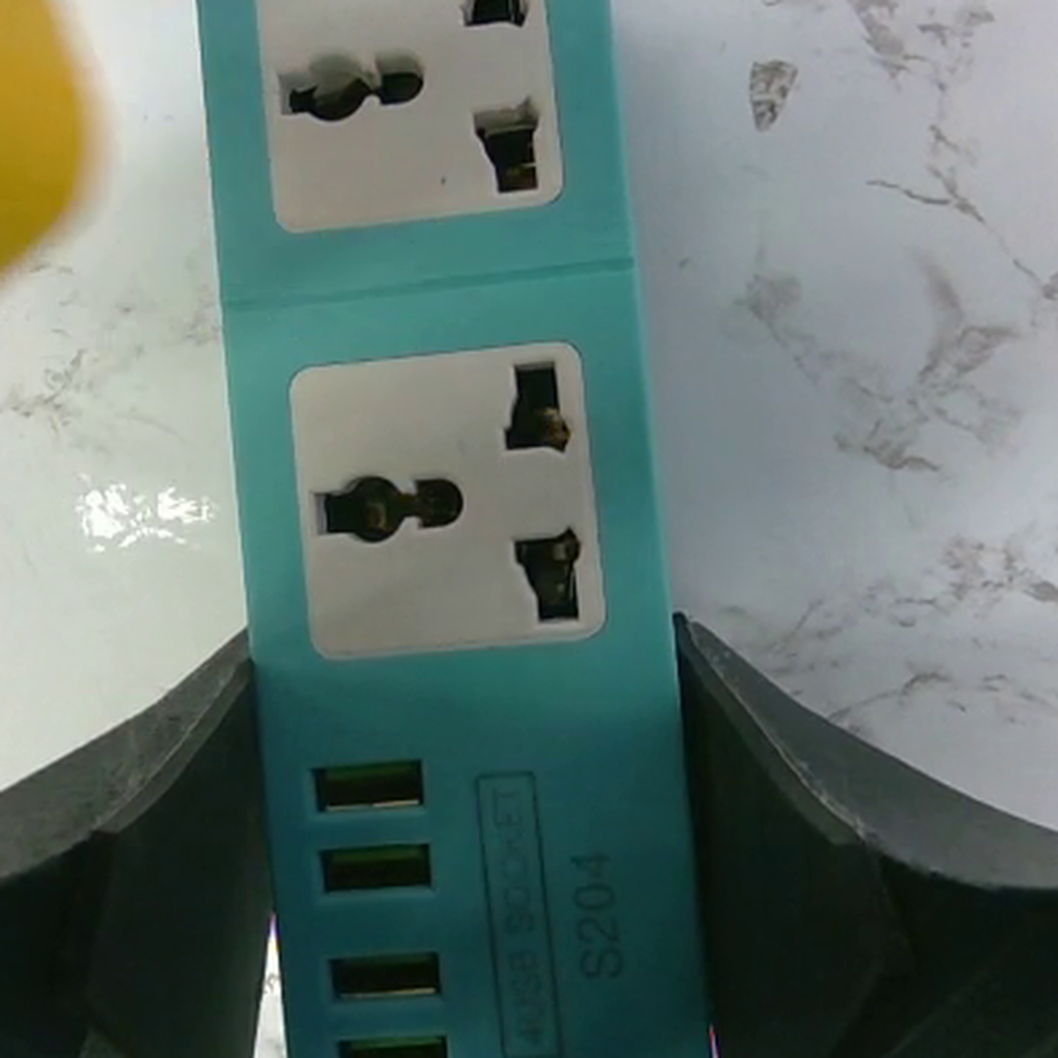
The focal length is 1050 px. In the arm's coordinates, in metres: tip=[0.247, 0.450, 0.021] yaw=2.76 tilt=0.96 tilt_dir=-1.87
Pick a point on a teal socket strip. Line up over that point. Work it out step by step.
Teal socket strip: at (443, 636)
Where the gripper would land: (482, 649)
Offset right in the picture: about 0.000 m
Offset up in the picture: about 0.002 m
Picture right, in the arm's axes = (cos(yaw), sin(yaw)) = (cos(2.76), sin(2.76)) = (-0.928, 0.372)
Picture up, in the arm's axes = (-sin(yaw), cos(yaw)) = (-0.372, -0.928)
Move = offset right * picture right + offset up * picture up = 0.000 * (-0.928, 0.372) + 0.002 * (-0.372, -0.928) = (-0.001, -0.002) m
New position = tip + move = (0.247, 0.450) + (-0.001, -0.002) = (0.246, 0.448) m
Length of the move = sqrt((-0.001)^2 + (-0.002)^2) = 0.002 m
Lined up to begin with (within 0.02 m)? 0.002 < 0.02, so yes
